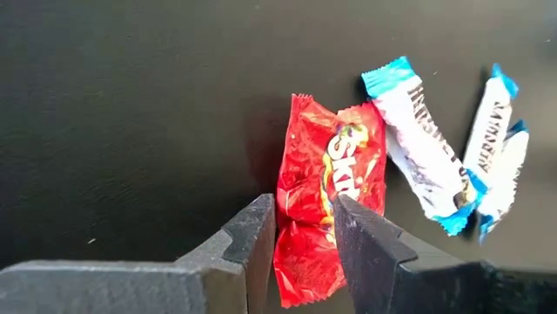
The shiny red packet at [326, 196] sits 0.4 in from the gripper's fingertips.
